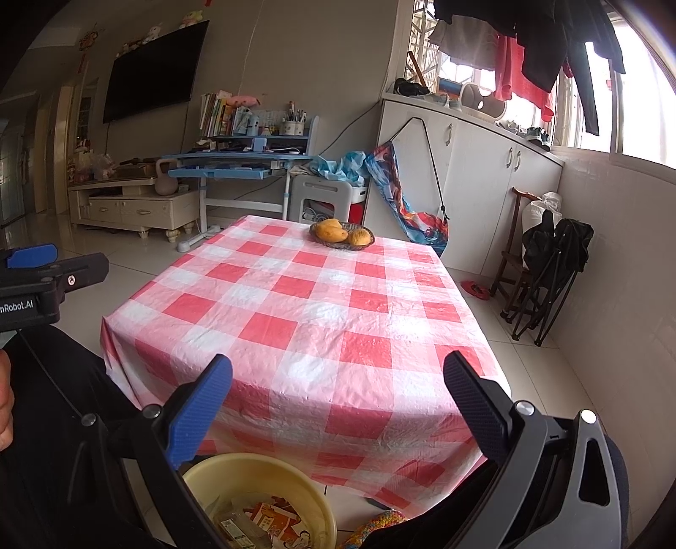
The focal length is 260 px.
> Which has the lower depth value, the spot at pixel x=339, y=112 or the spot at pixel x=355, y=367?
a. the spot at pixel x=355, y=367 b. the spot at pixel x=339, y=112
a
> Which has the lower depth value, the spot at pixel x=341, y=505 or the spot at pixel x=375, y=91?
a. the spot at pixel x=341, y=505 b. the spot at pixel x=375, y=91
a
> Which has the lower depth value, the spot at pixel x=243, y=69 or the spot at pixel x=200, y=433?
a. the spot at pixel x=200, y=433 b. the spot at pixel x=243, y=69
a
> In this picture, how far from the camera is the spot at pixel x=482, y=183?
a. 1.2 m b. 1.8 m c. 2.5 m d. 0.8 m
a
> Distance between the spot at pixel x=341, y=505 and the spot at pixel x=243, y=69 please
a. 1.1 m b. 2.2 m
b
